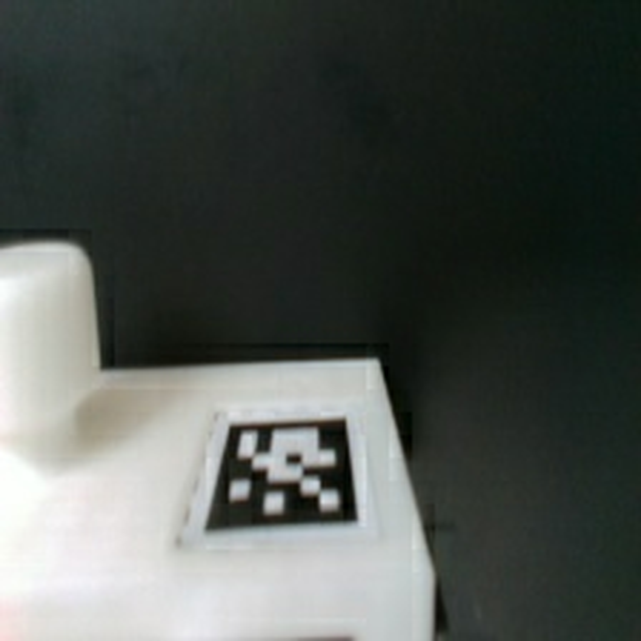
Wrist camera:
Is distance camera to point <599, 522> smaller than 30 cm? Yes
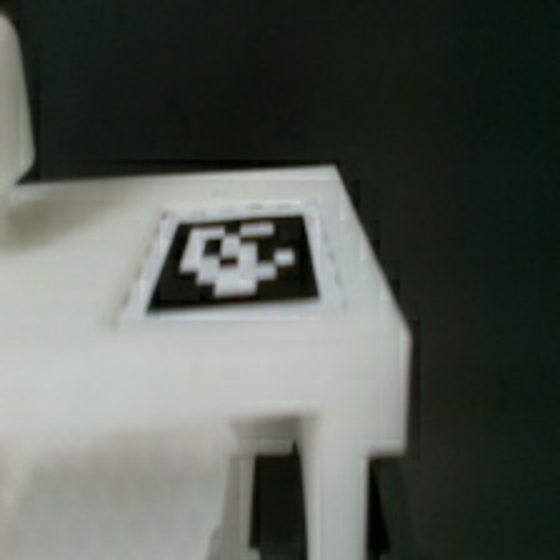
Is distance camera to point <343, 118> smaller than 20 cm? Yes
